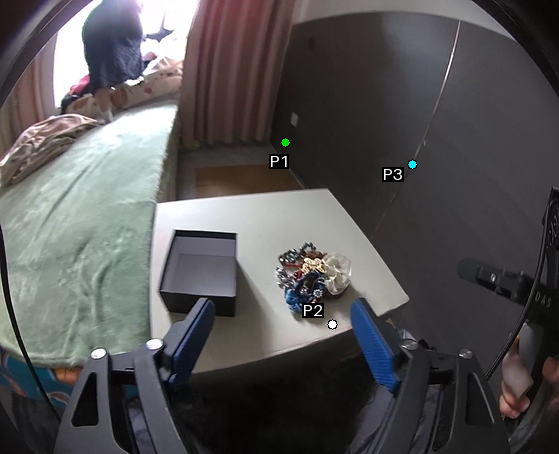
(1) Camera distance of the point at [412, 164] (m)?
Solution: About 0.623 m from the camera.
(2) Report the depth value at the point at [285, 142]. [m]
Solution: 1.566 m or so.
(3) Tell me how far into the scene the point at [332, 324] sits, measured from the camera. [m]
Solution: The point at [332, 324] sits about 0.306 m away.
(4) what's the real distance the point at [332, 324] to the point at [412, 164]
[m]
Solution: Just about 0.645 m.
